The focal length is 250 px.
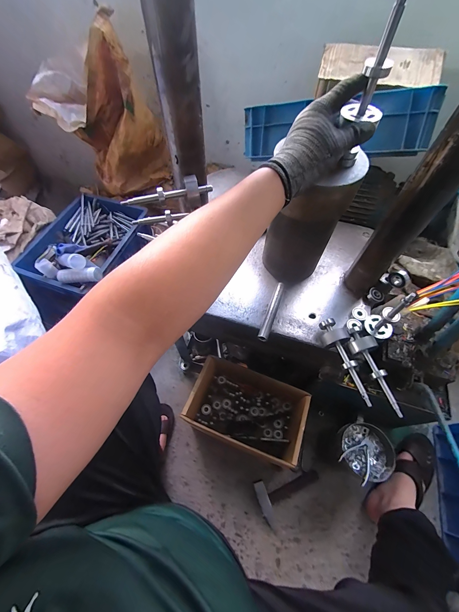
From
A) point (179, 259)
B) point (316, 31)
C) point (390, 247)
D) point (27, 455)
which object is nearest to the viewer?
point (27, 455)

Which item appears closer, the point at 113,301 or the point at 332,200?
the point at 113,301

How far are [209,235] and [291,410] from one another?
0.726m

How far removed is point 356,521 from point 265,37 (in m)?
1.425

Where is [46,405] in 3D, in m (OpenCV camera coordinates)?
(-0.126, 0.068, 0.175)

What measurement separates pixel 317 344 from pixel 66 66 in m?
1.184

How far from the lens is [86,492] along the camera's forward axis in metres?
0.377

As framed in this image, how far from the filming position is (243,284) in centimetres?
59.2

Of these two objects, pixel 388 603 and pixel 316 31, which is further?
pixel 316 31

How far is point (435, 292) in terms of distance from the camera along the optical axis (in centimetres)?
53.8

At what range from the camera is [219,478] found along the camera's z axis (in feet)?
2.537

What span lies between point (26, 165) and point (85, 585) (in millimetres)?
1741

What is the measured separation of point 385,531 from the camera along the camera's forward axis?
53.4 cm

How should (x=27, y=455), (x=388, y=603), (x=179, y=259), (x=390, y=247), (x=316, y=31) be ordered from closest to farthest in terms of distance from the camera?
1. (x=27, y=455)
2. (x=179, y=259)
3. (x=388, y=603)
4. (x=390, y=247)
5. (x=316, y=31)

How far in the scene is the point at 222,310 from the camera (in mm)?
551

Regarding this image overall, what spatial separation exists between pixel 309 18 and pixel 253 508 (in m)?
1.384

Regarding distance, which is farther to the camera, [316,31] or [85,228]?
[85,228]

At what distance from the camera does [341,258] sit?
2.076 ft

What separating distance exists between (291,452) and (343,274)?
466 mm

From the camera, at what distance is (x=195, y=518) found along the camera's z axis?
42.2 cm

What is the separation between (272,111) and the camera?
2.113 feet

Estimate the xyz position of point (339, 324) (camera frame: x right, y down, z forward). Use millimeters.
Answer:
(236, 39, 545)

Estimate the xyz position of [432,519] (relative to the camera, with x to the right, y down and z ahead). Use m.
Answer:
(0.595, 0.625, 0.743)
